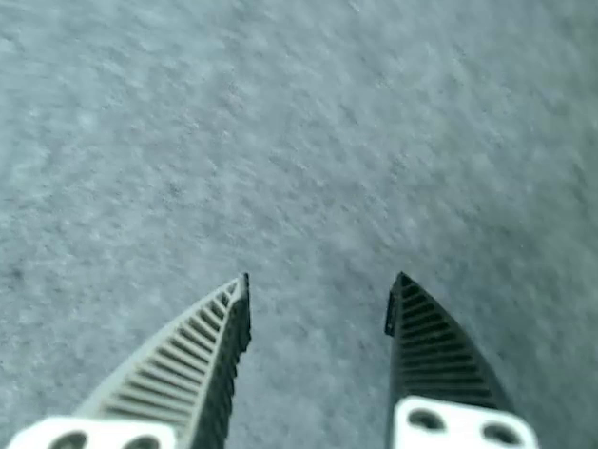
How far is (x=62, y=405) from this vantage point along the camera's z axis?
7.36 inches

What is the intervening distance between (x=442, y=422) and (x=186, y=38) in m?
0.167

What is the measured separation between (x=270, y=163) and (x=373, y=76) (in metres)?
0.055

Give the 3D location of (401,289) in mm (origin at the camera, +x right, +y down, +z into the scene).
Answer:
(28, 18, 120)

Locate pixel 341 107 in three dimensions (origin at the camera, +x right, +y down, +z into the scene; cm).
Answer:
(1.8, -4.9, 17.9)

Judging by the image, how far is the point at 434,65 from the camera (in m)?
0.178

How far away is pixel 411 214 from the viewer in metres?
0.183

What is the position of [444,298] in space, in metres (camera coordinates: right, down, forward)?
(0.062, 0.031, 0.186)

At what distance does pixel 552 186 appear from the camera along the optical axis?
18.3cm

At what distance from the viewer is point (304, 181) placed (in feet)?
0.596

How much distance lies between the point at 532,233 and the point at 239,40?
0.146 meters

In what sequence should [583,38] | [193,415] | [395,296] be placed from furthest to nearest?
[583,38] → [395,296] → [193,415]

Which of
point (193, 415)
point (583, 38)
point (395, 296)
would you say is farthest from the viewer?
point (583, 38)

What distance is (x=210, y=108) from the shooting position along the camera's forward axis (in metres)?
0.179

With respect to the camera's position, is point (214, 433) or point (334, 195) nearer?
point (214, 433)

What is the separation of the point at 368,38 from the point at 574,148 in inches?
3.80

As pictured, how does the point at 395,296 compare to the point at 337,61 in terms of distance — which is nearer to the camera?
the point at 395,296

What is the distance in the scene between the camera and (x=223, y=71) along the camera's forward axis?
0.178m

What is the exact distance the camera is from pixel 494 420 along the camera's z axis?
7.3 cm

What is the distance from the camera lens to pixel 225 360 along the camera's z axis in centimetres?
10.2

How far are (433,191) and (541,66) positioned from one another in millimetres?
66

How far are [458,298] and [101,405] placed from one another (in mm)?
150
